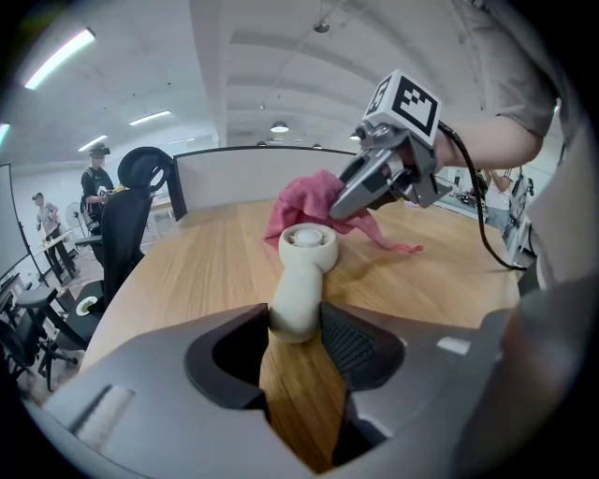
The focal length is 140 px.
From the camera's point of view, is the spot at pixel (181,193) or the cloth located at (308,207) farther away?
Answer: The spot at pixel (181,193).
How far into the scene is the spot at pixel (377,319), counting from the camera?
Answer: 6.2 cm.
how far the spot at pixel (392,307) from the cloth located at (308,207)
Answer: 14.0 cm.
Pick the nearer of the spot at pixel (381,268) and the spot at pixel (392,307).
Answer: The spot at pixel (392,307).
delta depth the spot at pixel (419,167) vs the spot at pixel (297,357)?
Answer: 2.5 cm.
